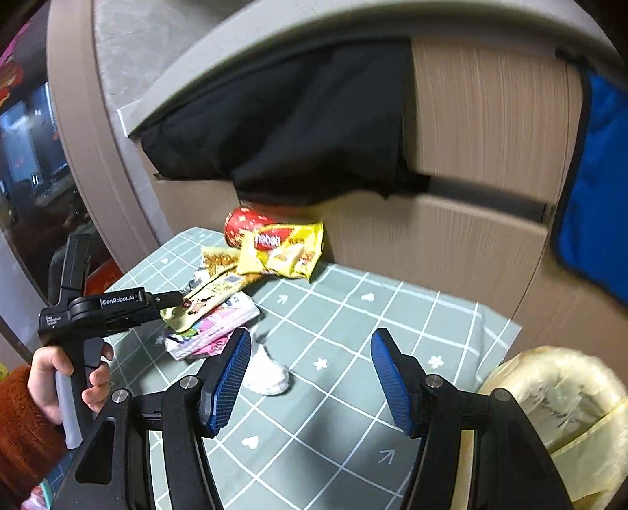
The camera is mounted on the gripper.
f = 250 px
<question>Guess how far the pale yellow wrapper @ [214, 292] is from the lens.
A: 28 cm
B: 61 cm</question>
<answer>A</answer>
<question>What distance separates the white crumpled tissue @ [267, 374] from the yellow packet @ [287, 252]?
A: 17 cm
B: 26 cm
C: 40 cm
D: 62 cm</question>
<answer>A</answer>
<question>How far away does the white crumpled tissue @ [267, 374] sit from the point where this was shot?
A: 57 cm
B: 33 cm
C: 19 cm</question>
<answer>C</answer>
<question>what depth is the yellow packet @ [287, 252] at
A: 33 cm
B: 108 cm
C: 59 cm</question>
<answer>A</answer>
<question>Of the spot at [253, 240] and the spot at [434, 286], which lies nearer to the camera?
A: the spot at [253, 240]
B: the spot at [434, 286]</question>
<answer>B</answer>
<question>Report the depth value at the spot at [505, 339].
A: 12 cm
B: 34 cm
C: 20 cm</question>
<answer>C</answer>
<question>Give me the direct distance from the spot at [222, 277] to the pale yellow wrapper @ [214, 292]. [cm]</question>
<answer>3 cm</answer>
